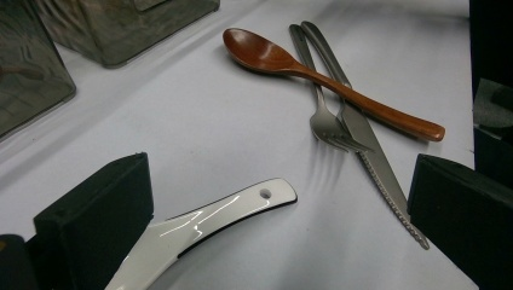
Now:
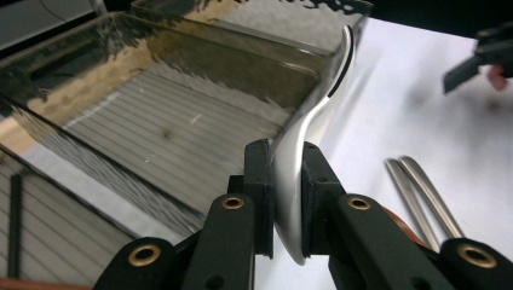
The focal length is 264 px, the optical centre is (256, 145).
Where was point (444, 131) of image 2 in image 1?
[352, 17]
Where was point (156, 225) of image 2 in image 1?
hidden
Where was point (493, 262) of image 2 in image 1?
on the gripper
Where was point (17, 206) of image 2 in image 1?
out of view
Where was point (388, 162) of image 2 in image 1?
[292, 27]
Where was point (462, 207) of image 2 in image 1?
[349, 58]
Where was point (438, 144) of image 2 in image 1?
[343, 23]
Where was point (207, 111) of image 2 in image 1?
out of view
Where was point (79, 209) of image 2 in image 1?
out of view
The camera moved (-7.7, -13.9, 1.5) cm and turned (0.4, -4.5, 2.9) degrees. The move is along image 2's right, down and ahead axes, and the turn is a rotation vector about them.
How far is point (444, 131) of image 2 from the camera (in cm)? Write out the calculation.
Same point in image 1: (352, 17)
Lens distortion: small
Without the rotation = (352, 17) rotated by (-0.4, 4.5, -2.9) degrees = (369, 10)
Disparity in y = 10 - 131 = -121 px
Pixels from centre = 10 - 145 = -135 px
Depth = (focal length × move down - pixels from centre × move ahead) / disparity = (264 × (-13.9) - (-135) × 1.5) / (-121) = (-3669.6 - (-202.5)) / (-121) = -3467.1 / (-121) = 28.7 cm
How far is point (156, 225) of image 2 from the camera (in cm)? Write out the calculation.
Same point in image 1: hidden, so can't triangulate
Depth ≈ 21.5 cm
